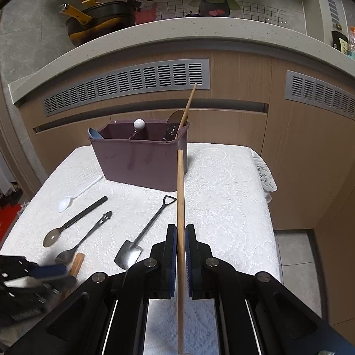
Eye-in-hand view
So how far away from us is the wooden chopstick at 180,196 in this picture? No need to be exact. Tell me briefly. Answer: Roughly 0.14 m.
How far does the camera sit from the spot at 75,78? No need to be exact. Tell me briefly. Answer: Looks like 0.38 m.
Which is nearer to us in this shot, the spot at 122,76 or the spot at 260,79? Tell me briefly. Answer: Pretty sure it's the spot at 260,79.
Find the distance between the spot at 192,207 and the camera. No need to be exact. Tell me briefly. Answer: 0.28 m, roughly.
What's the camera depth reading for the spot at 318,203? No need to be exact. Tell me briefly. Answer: About 0.50 m.
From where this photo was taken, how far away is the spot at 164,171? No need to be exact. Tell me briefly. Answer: Depth: 0.28 m.
